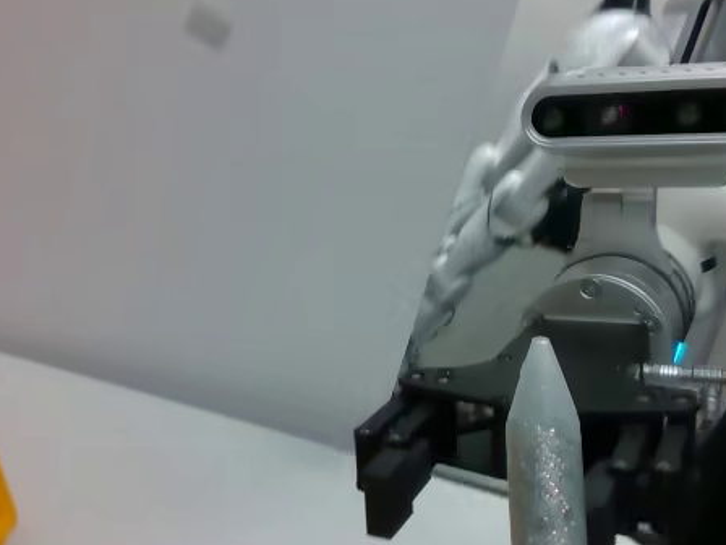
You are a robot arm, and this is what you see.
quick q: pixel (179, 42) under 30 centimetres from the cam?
no
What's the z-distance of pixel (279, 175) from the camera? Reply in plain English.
72.2 centimetres.
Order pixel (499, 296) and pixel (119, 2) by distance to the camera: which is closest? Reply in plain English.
Pixel (119, 2) is closer.
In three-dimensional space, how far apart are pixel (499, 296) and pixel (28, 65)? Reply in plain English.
Just about 202.3 centimetres.
